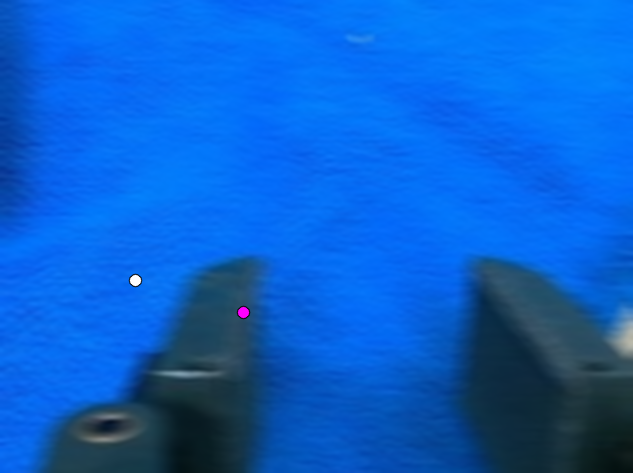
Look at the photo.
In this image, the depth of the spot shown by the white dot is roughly 10.6 centimeters.
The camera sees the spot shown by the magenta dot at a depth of 8.2 centimeters.
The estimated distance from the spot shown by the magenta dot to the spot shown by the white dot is 3.1 centimeters.
